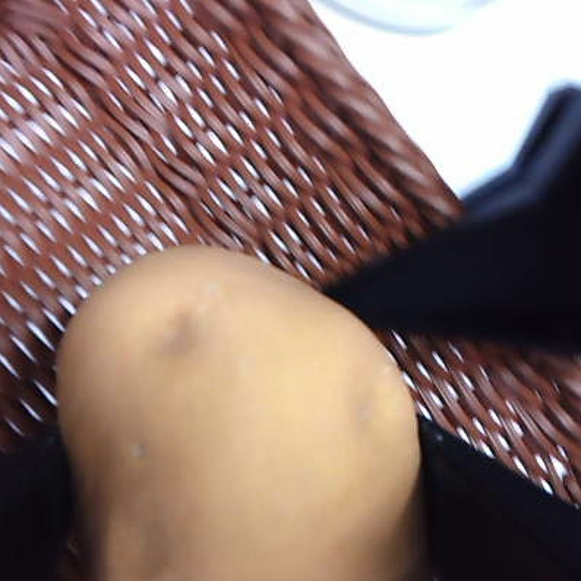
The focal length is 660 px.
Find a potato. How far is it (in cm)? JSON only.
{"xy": [237, 417], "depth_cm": 10.1}
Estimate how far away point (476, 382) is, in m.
0.213
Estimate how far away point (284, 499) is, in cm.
9.8
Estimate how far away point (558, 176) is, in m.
0.158
